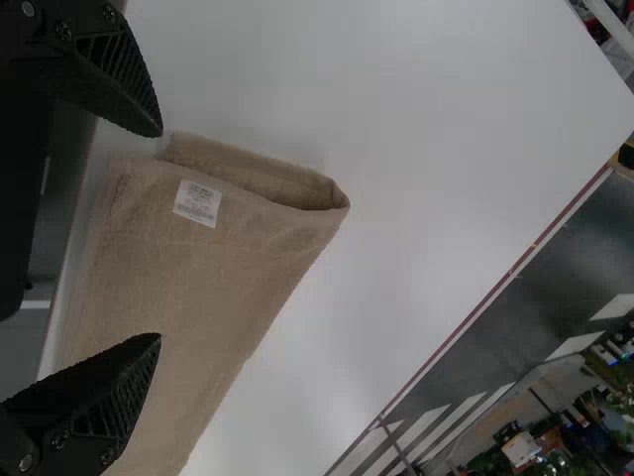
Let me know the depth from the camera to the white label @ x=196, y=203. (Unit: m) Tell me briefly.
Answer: Somewhere near 0.261 meters.
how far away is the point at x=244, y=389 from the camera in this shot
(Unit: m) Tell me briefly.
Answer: I'd say 0.475 meters.
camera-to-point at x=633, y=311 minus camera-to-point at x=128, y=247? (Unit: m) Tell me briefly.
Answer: About 6.794 meters.
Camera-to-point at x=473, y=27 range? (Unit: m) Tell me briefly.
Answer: Roughly 0.285 meters.
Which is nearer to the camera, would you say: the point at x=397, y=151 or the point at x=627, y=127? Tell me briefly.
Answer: The nearer one is the point at x=397, y=151.
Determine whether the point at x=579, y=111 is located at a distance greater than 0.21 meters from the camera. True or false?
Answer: True.
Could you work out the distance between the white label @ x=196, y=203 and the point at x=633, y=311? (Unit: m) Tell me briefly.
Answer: Close to 9.106 meters.
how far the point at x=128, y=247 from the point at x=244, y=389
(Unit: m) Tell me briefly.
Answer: The distance is about 0.284 meters.
